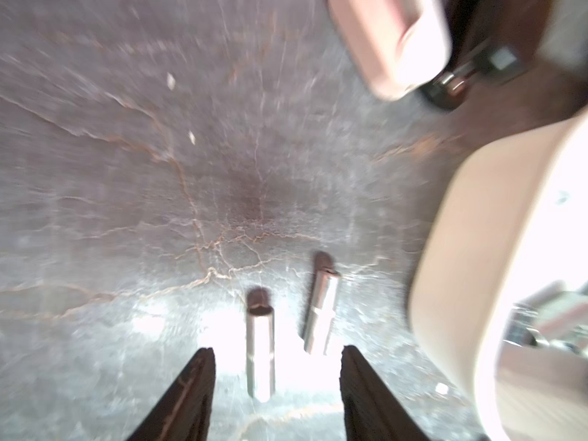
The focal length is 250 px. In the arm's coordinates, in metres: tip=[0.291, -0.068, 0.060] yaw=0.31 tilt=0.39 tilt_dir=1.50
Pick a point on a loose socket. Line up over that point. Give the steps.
Loose socket: at (260, 344)
Going straight down, the gripper lands at: (262, 295)
Gap right in the picture ≈ -0.002 m
Gap up in the picture ≈ -0.020 m
Picture right, in the arm's axes = (cos(yaw), sin(yaw)) = (cos(0.31), sin(0.31)) = (0.952, 0.305)
Picture up, in the arm's axes = (-sin(yaw), cos(yaw)) = (-0.305, 0.952)
Move = gap right × picture right + gap up × picture up = -0.002 × (0.952, 0.305) + (-0.020) × (-0.305, 0.952) = (0.004, -0.020) m
Target = tip + move = (0.291, -0.068) + (0.004, -0.020) = (0.295, -0.088) m
Length of the move = √(0.004² + (-0.020)²) = 0.02040 m
Already lined up (within 0.02 m)? 0.02040 ≥ 0.02, so no
